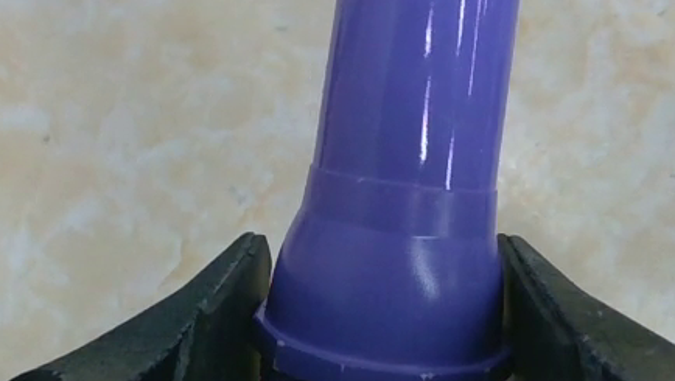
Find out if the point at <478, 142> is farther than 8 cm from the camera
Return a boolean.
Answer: true
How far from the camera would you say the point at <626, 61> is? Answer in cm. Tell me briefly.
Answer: Its depth is about 36.0 cm.
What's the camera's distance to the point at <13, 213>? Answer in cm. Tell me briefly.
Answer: The point at <13, 213> sits about 33.7 cm away.
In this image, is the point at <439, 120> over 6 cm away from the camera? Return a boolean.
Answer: true
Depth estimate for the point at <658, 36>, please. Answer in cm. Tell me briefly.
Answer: It's about 36.2 cm away.
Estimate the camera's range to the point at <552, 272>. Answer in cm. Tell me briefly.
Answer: The point at <552, 272> sits about 11.7 cm away.
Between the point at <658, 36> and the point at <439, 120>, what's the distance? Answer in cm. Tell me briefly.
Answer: Roughly 31.0 cm.
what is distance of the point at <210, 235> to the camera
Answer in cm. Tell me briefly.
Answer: I'd say 33.9 cm.
